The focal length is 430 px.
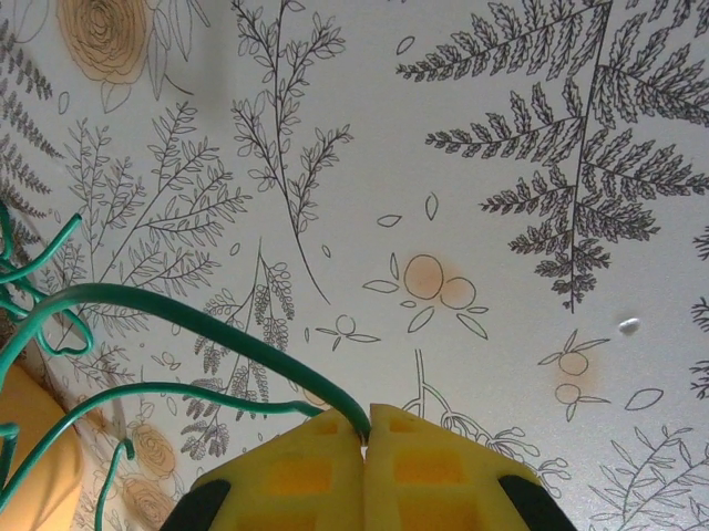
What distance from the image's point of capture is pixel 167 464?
194 millimetres

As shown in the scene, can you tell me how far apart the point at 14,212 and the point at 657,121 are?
230 millimetres

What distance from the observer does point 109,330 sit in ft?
0.60

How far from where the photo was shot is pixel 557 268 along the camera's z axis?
4.06 inches

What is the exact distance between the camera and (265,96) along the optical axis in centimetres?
12.0

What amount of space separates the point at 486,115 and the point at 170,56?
3.75 inches

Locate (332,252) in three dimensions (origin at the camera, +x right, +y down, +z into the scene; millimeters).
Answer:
(-7, -4, 127)

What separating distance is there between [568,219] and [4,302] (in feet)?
0.79

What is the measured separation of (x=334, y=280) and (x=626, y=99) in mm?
84

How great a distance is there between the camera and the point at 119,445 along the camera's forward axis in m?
0.20

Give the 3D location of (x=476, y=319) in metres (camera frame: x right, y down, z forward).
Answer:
(0.032, 0.014, 0.115)

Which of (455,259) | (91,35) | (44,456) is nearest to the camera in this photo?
(455,259)

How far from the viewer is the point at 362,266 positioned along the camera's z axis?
124mm

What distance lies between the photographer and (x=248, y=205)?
13.4 cm

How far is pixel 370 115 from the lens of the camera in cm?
11.0

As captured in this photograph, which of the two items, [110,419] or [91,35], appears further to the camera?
[110,419]

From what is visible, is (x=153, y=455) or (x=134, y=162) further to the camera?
(x=153, y=455)
